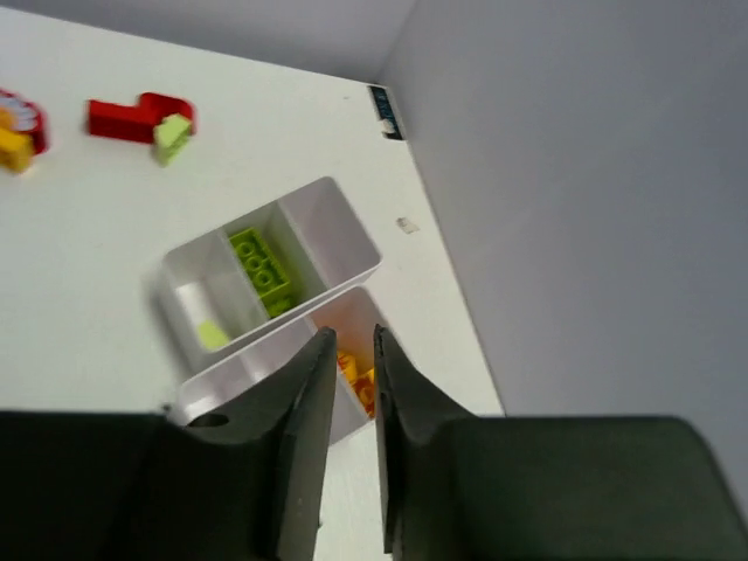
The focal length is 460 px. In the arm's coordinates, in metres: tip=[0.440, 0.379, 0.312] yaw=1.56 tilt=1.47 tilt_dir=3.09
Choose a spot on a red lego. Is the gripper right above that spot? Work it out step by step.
Red lego: pixel (27, 116)
Going straight down, the gripper lands at: (209, 480)
Error right in the image ~ -0.226 m
Error up in the image ~ 0.286 m
Image right, in the arm's axes = (cos(yaw), sin(yaw)) = (cos(1.56), sin(1.56)) = (0.011, 1.000)
Image up, in the arm's axes = (-sin(yaw), cos(yaw)) = (-1.000, 0.011)
Move = error right * image right + error up * image up = -0.226 * (0.011, 1.000) + 0.286 * (-1.000, 0.011) = (-0.288, -0.223) m
Goal = tip + move = (0.440, 0.379) + (-0.288, -0.223) = (0.152, 0.156) m
Length of the move = sqrt((-0.288)**2 + (-0.223)**2) = 0.364 m
Lined up (within 0.02 m)? 0.364 >= 0.02, so no
